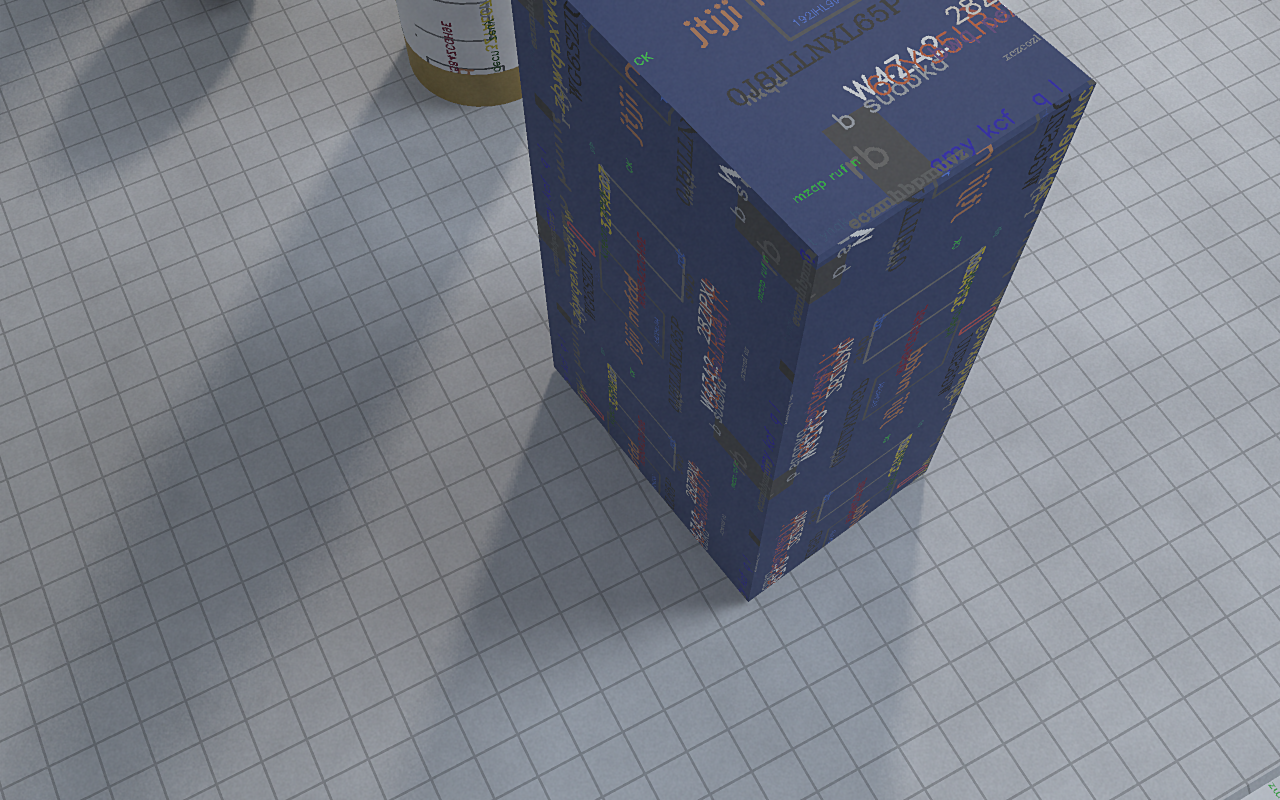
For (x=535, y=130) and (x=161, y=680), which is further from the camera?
(x=161, y=680)

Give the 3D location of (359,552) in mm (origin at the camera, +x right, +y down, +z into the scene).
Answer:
(-75, 41, 354)

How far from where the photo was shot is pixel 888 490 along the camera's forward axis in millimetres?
352

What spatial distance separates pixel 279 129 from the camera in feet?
1.387

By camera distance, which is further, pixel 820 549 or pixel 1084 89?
pixel 820 549

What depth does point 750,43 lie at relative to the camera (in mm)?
230

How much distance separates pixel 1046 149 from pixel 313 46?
0.282 metres

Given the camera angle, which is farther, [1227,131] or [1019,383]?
[1227,131]

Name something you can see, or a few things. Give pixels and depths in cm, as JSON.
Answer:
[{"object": "box", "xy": [782, 238], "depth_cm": 21.4}]

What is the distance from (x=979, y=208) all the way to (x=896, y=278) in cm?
1.9

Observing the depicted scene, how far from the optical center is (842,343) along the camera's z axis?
9.60 inches

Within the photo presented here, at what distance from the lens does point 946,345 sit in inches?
11.29

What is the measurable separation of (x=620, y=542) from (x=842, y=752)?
0.079m

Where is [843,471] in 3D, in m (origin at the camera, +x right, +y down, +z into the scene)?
(0.048, 0.017, 0.310)

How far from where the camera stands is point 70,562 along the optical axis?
0.352 metres

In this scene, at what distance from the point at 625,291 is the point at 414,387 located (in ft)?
0.350

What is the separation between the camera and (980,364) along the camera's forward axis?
1.250 ft

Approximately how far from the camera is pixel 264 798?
32.3cm
